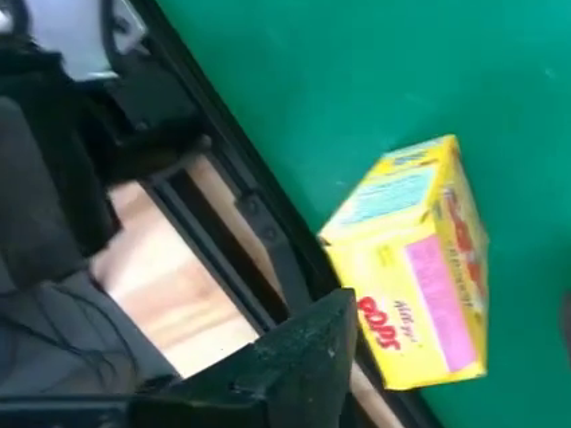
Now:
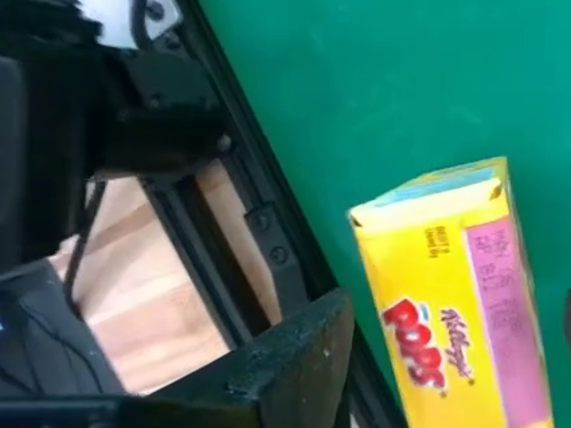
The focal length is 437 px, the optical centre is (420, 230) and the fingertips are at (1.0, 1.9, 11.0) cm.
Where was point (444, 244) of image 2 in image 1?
[390, 257]
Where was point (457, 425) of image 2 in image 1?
[414, 374]
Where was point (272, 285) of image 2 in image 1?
[266, 256]
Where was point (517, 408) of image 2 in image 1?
[455, 358]
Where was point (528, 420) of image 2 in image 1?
[464, 365]
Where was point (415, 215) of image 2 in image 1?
[368, 237]
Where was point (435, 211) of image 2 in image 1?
[381, 233]
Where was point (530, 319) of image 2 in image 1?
[460, 296]
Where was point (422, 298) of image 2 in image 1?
[379, 294]
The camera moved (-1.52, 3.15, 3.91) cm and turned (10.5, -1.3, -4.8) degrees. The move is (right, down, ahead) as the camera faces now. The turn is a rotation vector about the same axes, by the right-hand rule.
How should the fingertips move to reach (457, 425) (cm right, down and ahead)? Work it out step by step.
Match in image 1: (414, 374)
Lens distortion: small
Without the rotation = (414, 374) rotated by (-10.5, 1.3, 4.8) degrees = (407, 469)
Shift in x = 407 − 457 = -50 px
Pixels from centre = 407 − 420 = -13 px
Depth = (focal length × move right − pixels from centre × move ahead) ÷ shift = (437 × (-1.52) − (-13) × 3.91) ÷ (-50) = (-664.24 − (-50.83)) ÷ (-50) = -613.41 ÷ (-50) = 12.3 cm
Right of the camera = (x − centre x) × depth ÷ focal length = (457 − 420) × 12.3 ÷ 437 = 1.0 cm
Down from the camera = (y − centre y) × depth ÷ focal length = (425 − 230) × 12.3 ÷ 437 = 5.5 cm
From the fingertips = (right, down, depth) − fingertips = (1.0, 5.5, 12.3) − (1.0, 1.9, 11.0) = (0.0, 3.6, 1.3) cm
Is that point where the fingertips would close? no
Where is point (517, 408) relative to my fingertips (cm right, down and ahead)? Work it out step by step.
Match in image 1: (455, 358)
Lens distortion: small
Without the rotation = (455, 358) rotated by (-10.5, 1.3, 4.8) degrees = (453, 454)
Shift in x = 453 − 517 = -64 px
Pixels from centre = 453 − 420 = 33 px
Depth = (focal length × move right − pixels from centre × move ahead) ÷ shift = (437 × (-1.52) − 33 × 3.91) ÷ (-64) = (-664.24 − 129.03) ÷ (-64) = -793.27 ÷ (-64) = 12.4 cm
Right of the camera = (x − centre x) × depth ÷ focal length = (517 − 420) × 12.4 ÷ 437 = 2.8 cm
Down from the camera = (y − centre y) × depth ÷ focal length = (408 − 230) × 12.4 ÷ 437 = 5.1 cm
From the fingertips = (right, down, depth) − fingertips = (2.8, 5.1, 12.4) − (1.0, 1.9, 11.0) = (1.8, 3.2, 1.4) cm
Is that point where the fingertips would close? no
